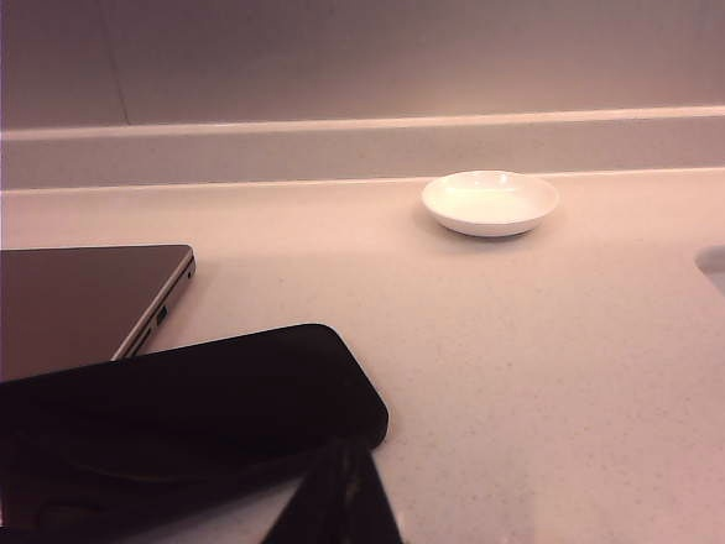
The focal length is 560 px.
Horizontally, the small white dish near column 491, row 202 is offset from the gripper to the right.
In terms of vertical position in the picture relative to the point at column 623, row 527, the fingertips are further up.
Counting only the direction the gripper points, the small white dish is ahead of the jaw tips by 13.3 inches.
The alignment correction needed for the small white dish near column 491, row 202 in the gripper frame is 2.9 inches right and 4.8 inches down.
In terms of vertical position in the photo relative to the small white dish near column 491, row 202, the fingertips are further down.
